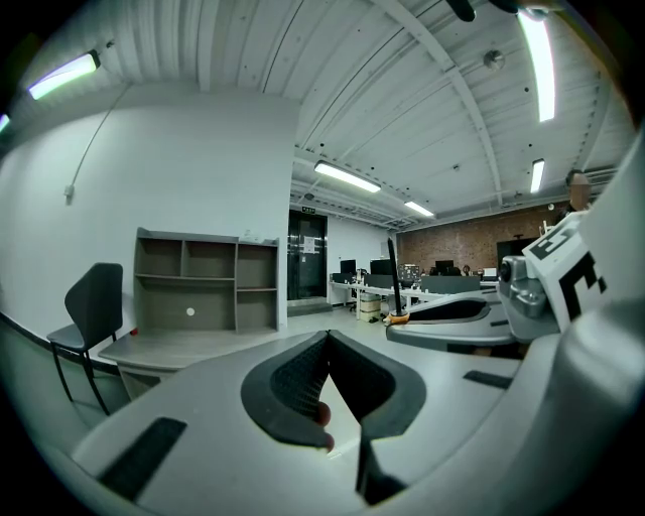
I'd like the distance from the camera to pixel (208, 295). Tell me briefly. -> It's 2.7 feet away.
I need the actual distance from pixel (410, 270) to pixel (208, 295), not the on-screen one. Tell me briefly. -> Estimated: 8.9 feet.
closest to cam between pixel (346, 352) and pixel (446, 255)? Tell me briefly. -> The closer one is pixel (346, 352).
